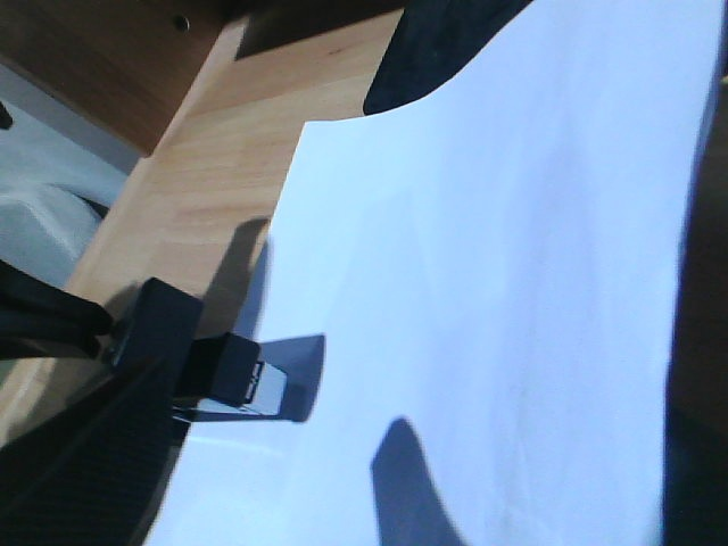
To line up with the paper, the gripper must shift right.
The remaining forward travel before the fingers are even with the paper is 10.2 cm.
